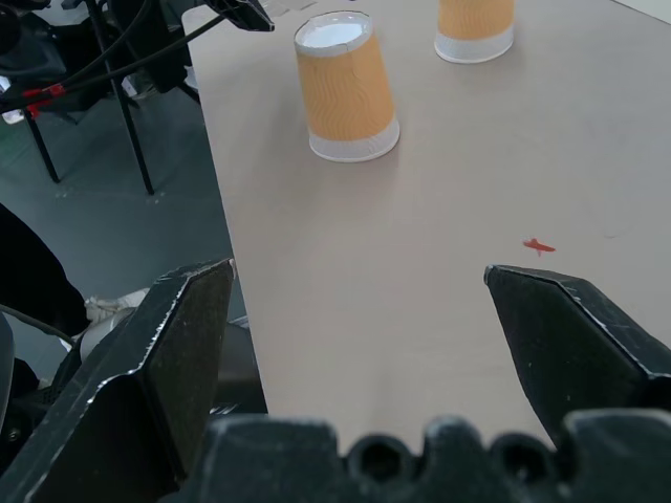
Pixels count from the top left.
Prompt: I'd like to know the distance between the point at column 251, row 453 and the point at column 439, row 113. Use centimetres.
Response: approximately 33.3 centimetres

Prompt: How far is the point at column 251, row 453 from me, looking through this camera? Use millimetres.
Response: approximately 48 millimetres

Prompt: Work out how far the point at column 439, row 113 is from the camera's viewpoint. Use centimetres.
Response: approximately 33.5 centimetres

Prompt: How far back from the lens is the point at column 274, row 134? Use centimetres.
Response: approximately 35.8 centimetres

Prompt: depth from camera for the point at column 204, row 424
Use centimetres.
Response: approximately 7.5 centimetres

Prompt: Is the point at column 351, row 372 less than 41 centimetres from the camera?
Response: yep

